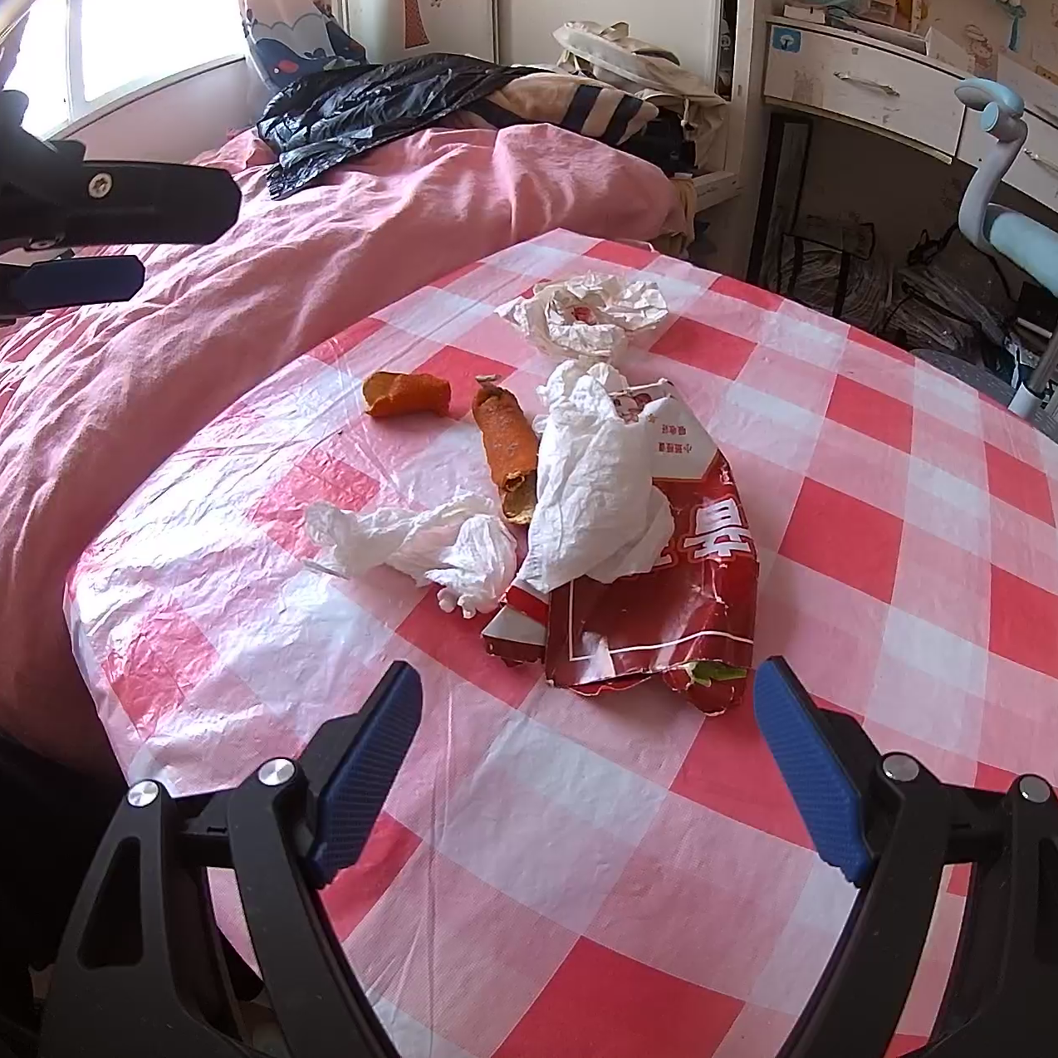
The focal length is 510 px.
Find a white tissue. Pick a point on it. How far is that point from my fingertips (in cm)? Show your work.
Where the fingertips would meet: at (591, 678), depth ≈ 12.9 cm
White tissue: at (603, 523), depth ≈ 16.6 cm
Forward = object depth - fingertip depth = 16.6 - 12.9 = 3.7 cm
Right of the fingertips ≈ 0.4 cm
Down from the fingertips ≈ -4.1 cm
Total distance = √(forward² + right² + down²) = √(3.7² + 0.4² + (-4.1)²) = 5.5 cm
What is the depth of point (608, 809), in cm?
14.2
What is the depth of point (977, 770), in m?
0.137
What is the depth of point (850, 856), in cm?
6.1
